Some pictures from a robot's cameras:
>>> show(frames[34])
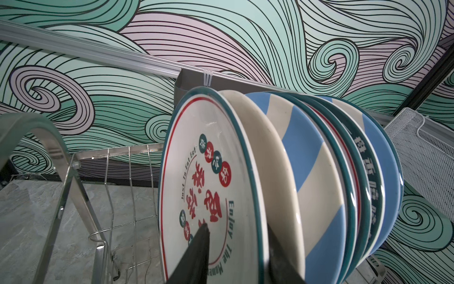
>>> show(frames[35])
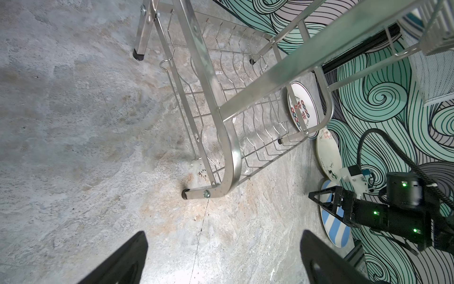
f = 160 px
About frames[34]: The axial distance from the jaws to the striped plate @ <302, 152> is four centimetres.
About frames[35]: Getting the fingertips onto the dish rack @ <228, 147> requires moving one centimetre to the right, two centimetres up and six centimetres forward.
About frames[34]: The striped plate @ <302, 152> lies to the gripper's right.
